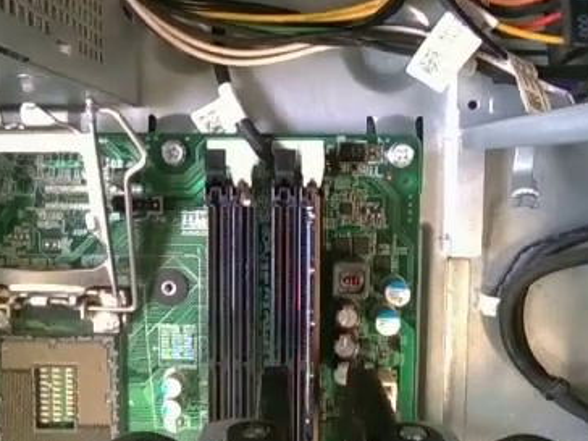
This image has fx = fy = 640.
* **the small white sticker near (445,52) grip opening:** 0.013 m
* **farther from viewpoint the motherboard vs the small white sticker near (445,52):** the motherboard
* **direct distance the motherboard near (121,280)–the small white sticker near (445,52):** 0.119 m
